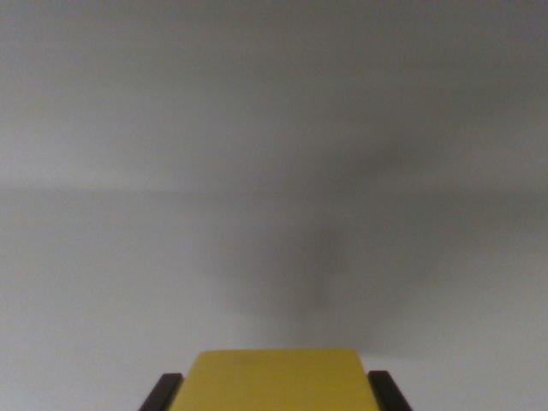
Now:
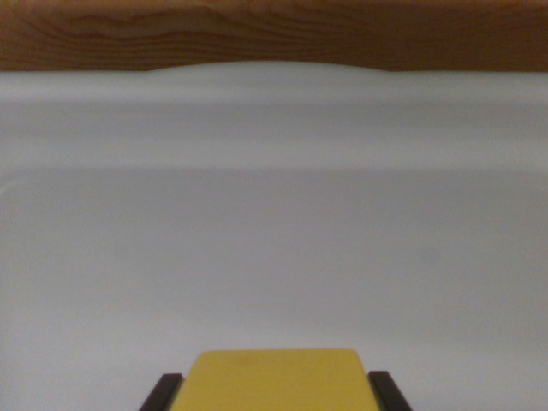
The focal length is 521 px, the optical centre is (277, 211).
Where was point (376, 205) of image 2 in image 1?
[479, 265]
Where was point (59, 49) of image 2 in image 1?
out of view
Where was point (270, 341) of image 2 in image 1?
out of view
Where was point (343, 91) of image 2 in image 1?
out of view
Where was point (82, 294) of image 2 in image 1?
out of view
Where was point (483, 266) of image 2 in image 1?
out of view
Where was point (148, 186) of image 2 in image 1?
out of view
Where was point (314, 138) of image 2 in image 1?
[346, 119]
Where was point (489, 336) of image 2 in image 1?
out of view
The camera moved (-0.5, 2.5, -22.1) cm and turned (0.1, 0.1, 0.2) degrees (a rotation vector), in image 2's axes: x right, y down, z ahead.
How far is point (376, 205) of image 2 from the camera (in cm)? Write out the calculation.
In image 1: (479, 265)
Lens distortion: small
With the camera's turn undone = (479, 265) rotated by (-0.1, -0.1, -0.2) degrees = (478, 265)
Disparity in x = 478 - 376 = 102 px
Pixels from centre = 478 - 277 = 201 px
Depth = (focal length * move right - pixels from centre * move ahead) / disparity = (521 * (-0.5) - 201 * (-22.1)) / 102 = (-260.5 - (-4442.1)) / 102 = 4181.6 / 102 = 41.0 cm
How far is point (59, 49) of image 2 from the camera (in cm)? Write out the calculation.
In image 1: out of view, so can't triangulate
Depth by eye ~ 42.5 cm
